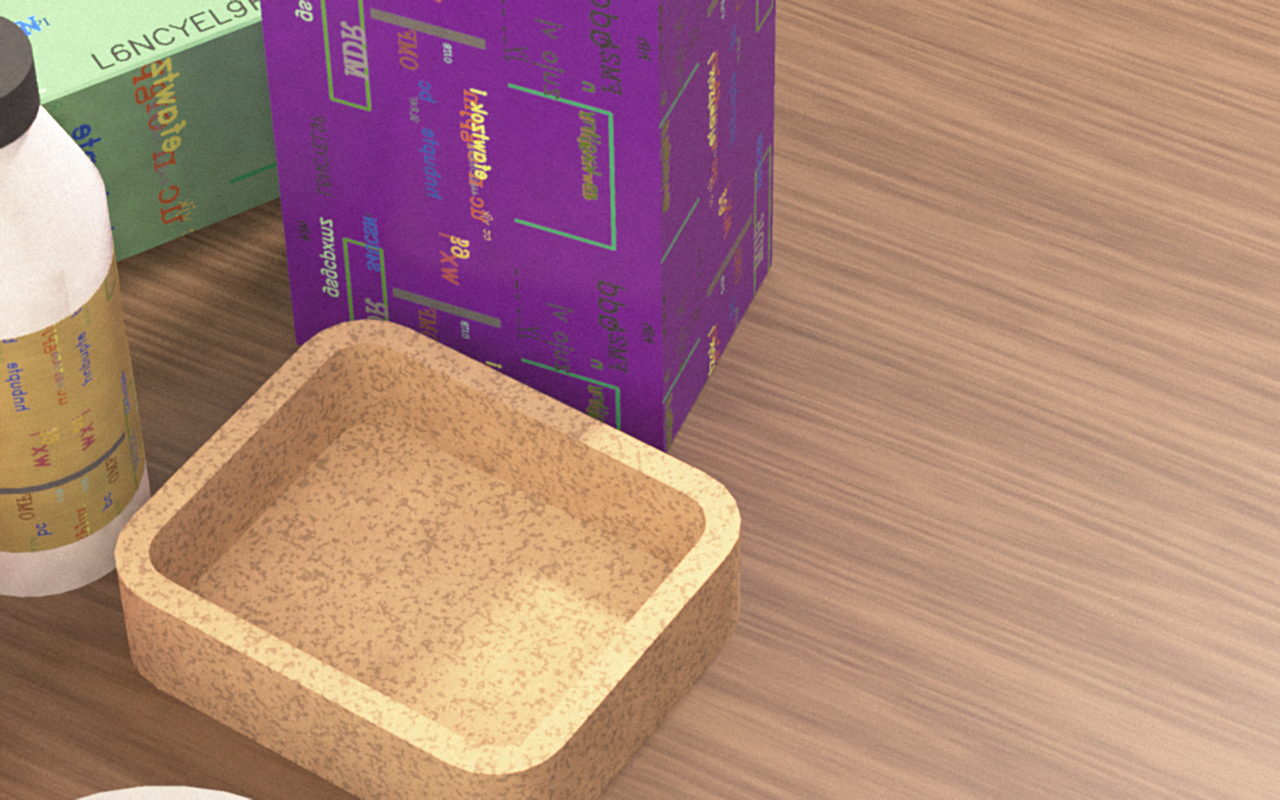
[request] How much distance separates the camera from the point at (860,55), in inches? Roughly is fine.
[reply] around 41in
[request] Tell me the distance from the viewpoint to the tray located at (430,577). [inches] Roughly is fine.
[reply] around 36in
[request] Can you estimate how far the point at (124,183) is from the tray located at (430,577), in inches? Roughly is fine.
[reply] around 5in
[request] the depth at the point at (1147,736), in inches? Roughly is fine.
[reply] around 35in
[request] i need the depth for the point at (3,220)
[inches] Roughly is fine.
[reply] around 33in
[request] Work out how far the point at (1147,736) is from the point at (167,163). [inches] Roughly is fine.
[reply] around 11in
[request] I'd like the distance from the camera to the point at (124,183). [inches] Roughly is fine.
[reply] around 39in
